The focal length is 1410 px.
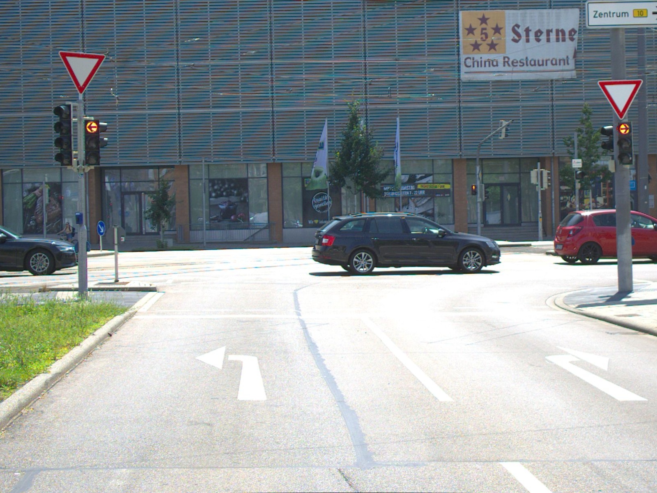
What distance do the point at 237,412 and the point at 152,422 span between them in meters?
0.81

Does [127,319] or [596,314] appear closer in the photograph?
[127,319]

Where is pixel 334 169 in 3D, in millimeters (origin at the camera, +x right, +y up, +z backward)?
(353, 4280, -79268)

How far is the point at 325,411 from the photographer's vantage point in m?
11.3

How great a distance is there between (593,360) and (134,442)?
7.03m

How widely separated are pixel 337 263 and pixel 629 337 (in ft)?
53.0

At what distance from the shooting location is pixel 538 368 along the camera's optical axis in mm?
14526

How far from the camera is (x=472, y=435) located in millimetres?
10129

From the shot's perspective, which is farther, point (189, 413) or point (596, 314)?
point (596, 314)

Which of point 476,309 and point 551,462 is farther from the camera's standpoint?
point 476,309

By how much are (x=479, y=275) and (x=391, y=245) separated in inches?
86.9

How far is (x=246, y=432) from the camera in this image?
10328 mm

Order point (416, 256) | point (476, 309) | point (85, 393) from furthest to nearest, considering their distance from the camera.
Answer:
point (416, 256)
point (476, 309)
point (85, 393)

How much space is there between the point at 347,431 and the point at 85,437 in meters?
1.90

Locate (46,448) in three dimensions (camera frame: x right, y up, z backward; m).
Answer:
(-1.92, -1.36, -9.60)

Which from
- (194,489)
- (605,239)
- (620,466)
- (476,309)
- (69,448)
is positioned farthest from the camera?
(605,239)

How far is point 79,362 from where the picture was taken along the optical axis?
14.4m

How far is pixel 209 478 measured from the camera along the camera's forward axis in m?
8.42

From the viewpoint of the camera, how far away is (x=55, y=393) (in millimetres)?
12360

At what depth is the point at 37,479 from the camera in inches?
336

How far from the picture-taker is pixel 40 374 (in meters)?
13.1

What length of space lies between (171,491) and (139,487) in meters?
0.29

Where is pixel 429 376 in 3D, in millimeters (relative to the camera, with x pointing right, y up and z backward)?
(1008, -1283, -14002)
